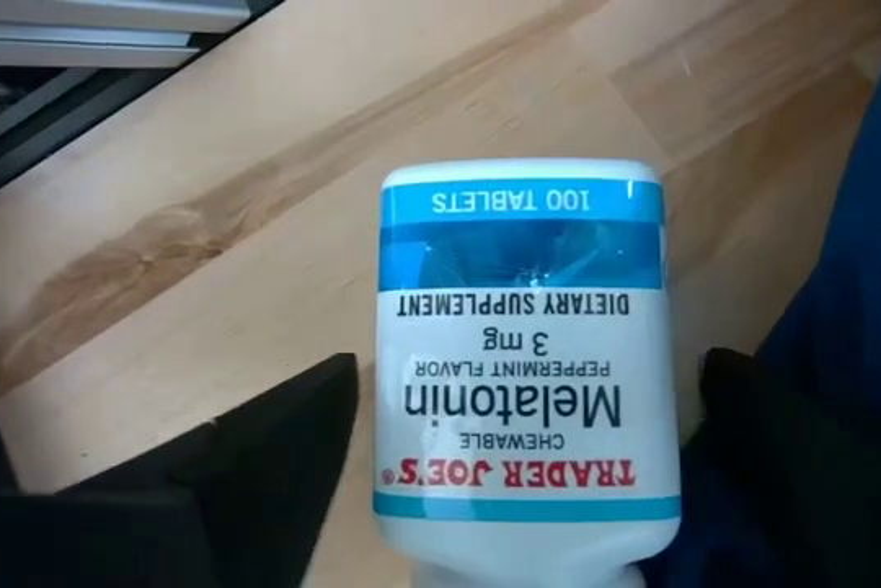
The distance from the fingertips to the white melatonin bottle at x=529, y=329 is 2.7 cm.
